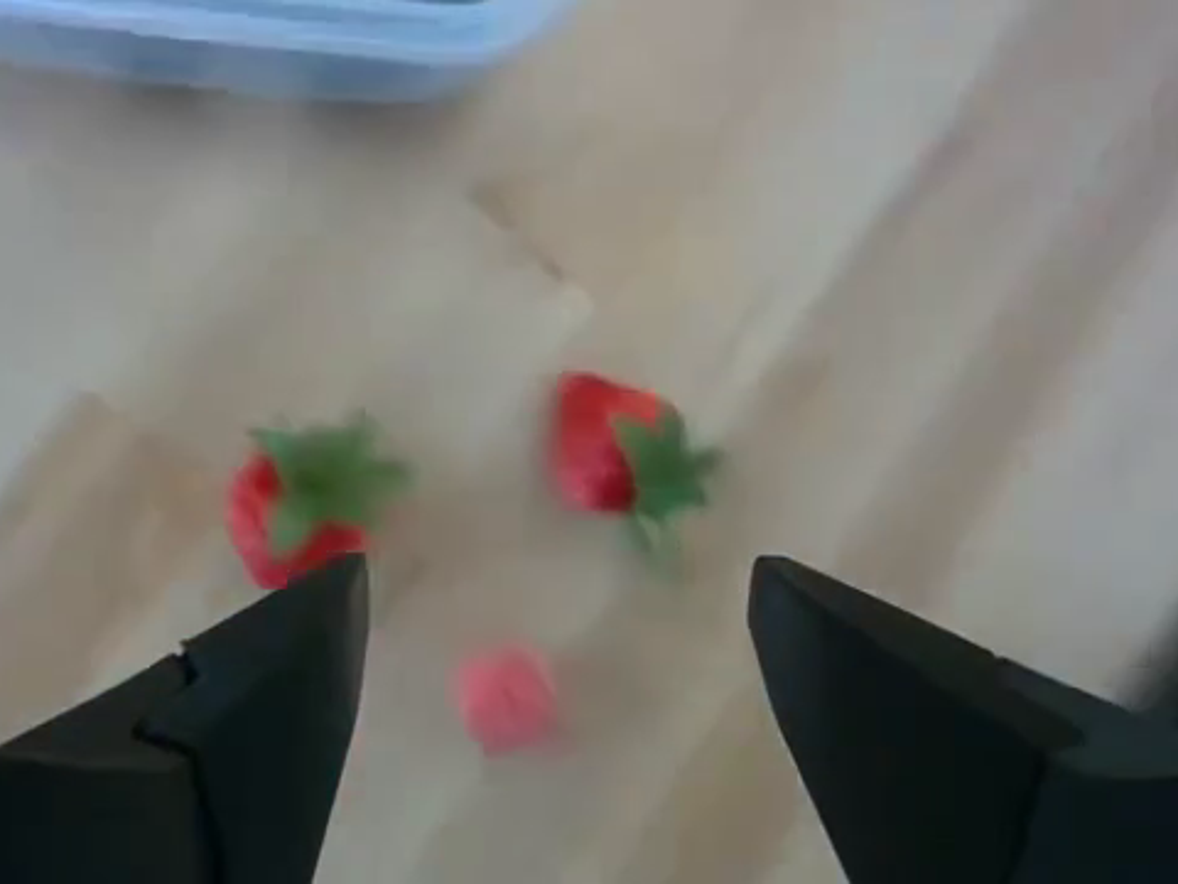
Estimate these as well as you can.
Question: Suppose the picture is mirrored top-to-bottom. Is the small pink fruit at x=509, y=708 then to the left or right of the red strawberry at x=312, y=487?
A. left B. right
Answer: B

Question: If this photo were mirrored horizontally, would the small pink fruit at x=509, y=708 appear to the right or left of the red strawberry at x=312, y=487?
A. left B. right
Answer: A

